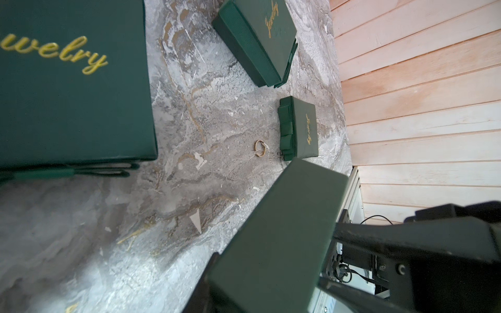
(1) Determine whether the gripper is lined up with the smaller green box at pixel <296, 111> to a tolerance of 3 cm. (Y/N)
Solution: N
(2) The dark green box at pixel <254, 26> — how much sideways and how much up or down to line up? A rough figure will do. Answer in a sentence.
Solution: Correction is 1 cm to the right and 12 cm up.
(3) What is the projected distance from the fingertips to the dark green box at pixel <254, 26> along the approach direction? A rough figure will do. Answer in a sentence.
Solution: The dark green box at pixel <254, 26> is 13 cm ahead.
